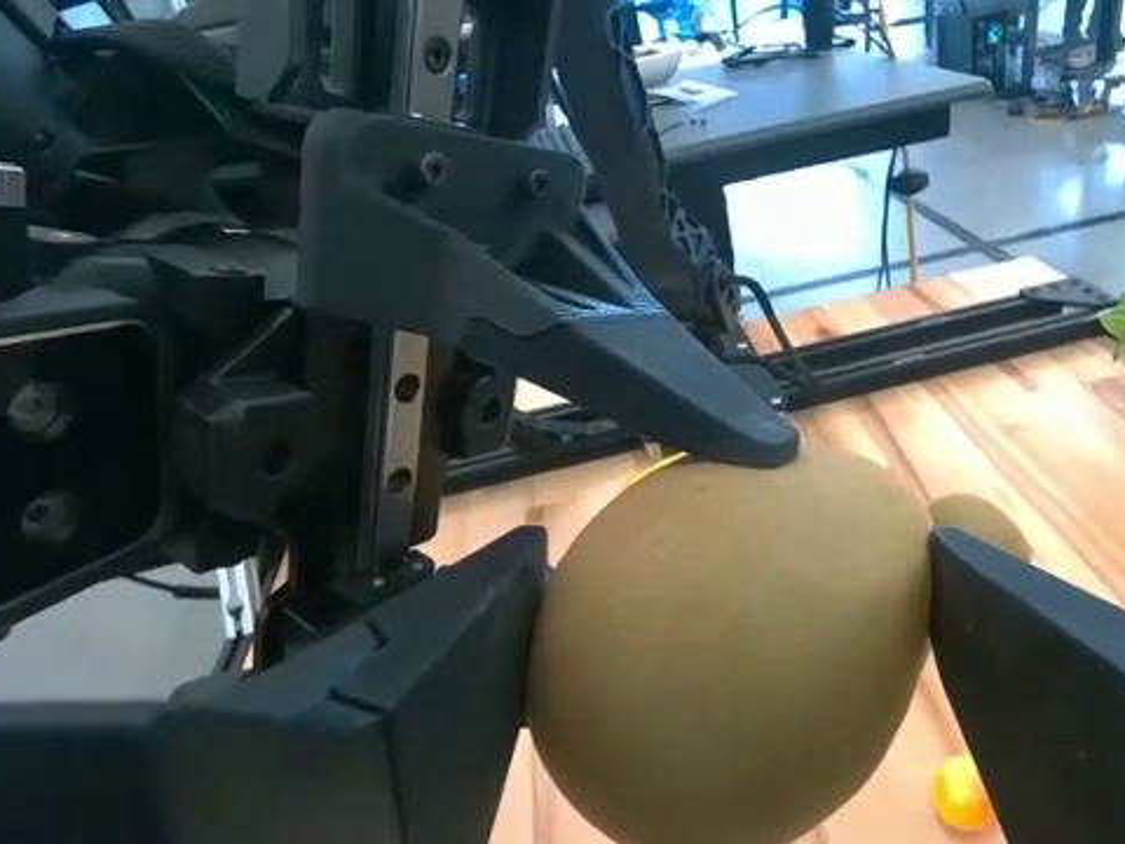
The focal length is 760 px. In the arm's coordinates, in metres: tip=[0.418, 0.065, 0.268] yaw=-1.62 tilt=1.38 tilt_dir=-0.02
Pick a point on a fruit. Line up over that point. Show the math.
Fruit: at (730, 638)
Where the gripper would land: (749, 556)
Gap right in the image ≈ -0.003 m
Gap up in the image ≈ -0.021 m
Image right, in the arm's axes = (cos(yaw), sin(yaw)) = (cos(-1.62), sin(-1.62)) = (-0.049, -0.999)
Image up, in the arm's axes = (-sin(yaw), cos(yaw)) = (0.999, -0.049)
Move = gap right × image right + gap up × image up = -0.003 × (-0.049, -0.999) + (-0.021) × (0.999, -0.049) = (-0.021, 0.004) m
New position = tip + move = (0.418, 0.065) + (-0.021, 0.004) = (0.397, 0.069) m
Distance to move = √((-0.021)² + 0.004²) = 0.021 m
Lined up before moving (within 0.02 m)? 0.021 ≥ 0.02, so no
